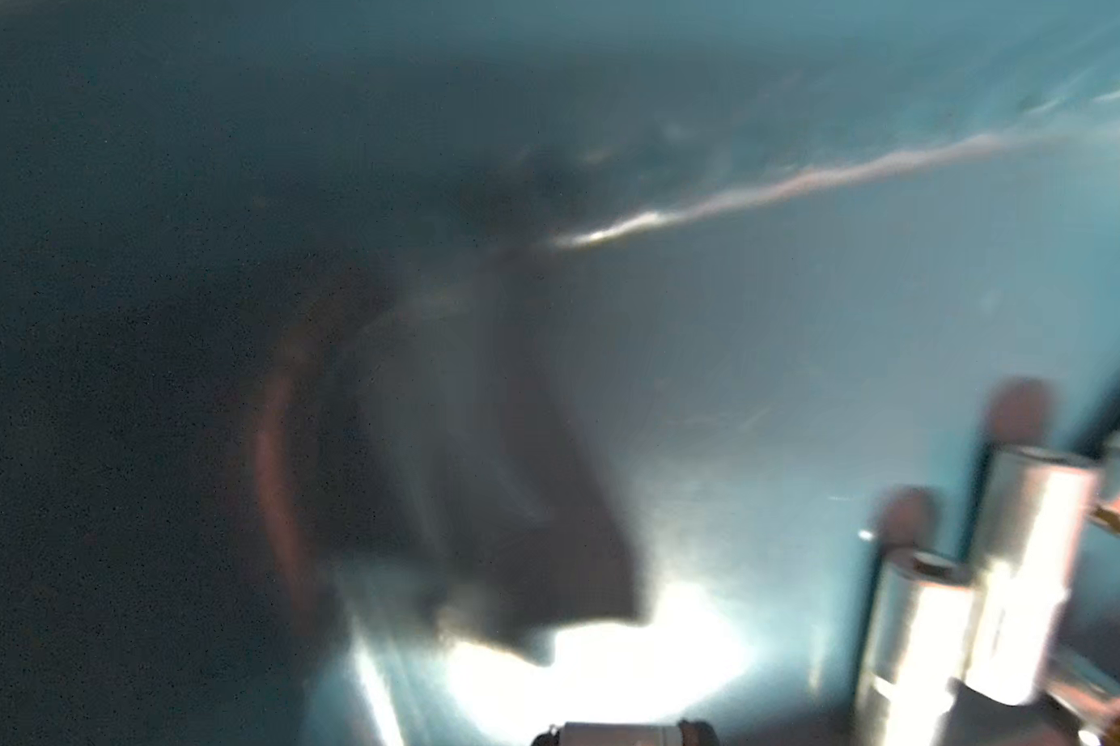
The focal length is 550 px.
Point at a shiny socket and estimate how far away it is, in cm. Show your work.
Position in the image: (1041, 486)
Edges: (986, 695), (1049, 451)
Span in pixels = sqrt((1049 - 986)^2 + (695 - 451)^2) = 252 px
Actual span ≈ 4.8 cm
Depth = focal length * actual span / span in pixels = 550 * 4.8 / 252 = 10.5 cm
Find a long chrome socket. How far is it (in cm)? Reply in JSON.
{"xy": [916, 635], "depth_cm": 10.8}
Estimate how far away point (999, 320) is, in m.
0.11
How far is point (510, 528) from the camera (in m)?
0.10
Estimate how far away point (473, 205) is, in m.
0.08
